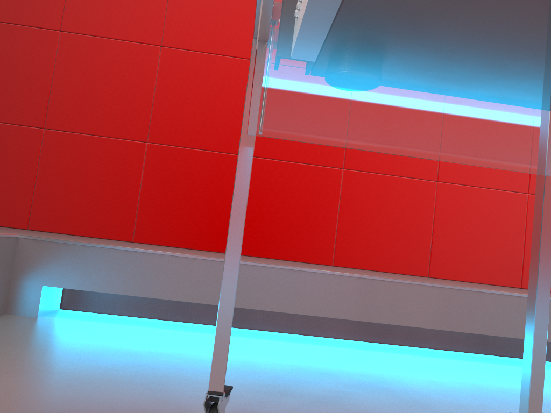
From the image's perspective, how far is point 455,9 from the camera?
1.01 ft

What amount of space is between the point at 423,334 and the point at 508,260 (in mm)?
961

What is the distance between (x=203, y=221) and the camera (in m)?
2.37

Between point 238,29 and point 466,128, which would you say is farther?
point 238,29

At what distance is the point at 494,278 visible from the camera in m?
2.47

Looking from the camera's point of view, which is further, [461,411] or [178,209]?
[178,209]

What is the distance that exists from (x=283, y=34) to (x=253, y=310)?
1491 millimetres

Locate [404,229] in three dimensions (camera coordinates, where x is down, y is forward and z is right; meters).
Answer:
(0.12, 2.45, 0.66)

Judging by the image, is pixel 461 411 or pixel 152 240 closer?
pixel 461 411

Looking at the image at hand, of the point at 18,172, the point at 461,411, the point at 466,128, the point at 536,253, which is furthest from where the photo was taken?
the point at 18,172

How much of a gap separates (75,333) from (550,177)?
4.07 feet

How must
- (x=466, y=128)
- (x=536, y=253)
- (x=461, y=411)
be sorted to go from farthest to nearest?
(x=461, y=411)
(x=536, y=253)
(x=466, y=128)

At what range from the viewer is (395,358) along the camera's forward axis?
5.08 feet

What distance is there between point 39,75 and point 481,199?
233cm

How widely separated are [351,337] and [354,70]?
1.51m

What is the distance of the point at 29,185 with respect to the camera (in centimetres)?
231

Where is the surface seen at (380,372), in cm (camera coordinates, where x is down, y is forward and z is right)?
(46, 133, 29)

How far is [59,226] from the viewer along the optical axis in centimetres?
231

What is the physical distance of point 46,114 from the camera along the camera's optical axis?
2.35 m

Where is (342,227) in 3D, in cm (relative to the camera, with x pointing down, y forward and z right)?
(11, 243, 34)

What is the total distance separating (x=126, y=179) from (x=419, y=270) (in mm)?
1544

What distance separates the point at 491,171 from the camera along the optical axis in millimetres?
2517

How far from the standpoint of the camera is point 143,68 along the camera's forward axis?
2.40 metres
